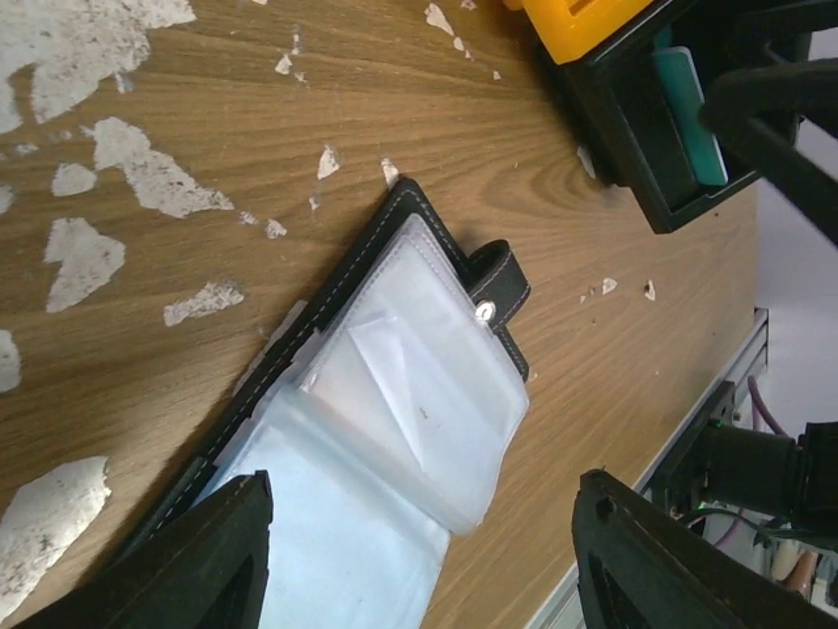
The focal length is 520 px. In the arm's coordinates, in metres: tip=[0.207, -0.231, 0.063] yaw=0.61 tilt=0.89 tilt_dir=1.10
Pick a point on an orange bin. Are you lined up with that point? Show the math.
Orange bin: at (571, 26)
Where the gripper would land, going straight down: (283, 452)
Error right in the image ≈ 0.091 m
Error up in the image ≈ 0.123 m
Image right, in the arm's axes = (cos(yaw), sin(yaw)) = (cos(0.61), sin(0.61)) = (0.820, 0.573)
Image up, in the arm's axes = (-sin(yaw), cos(yaw)) = (-0.573, 0.820)
Move = error right × image right + error up × image up = 0.091 × (0.820, 0.573) + 0.123 × (-0.573, 0.820) = (0.004, 0.153) m
New position = tip + move = (0.207, -0.231) + (0.004, 0.153) = (0.211, -0.078) m
Length of the move = √(0.004² + 0.153²) = 0.153 m
Lined up (within 0.02 m)? 0.153 ≥ 0.02, so no
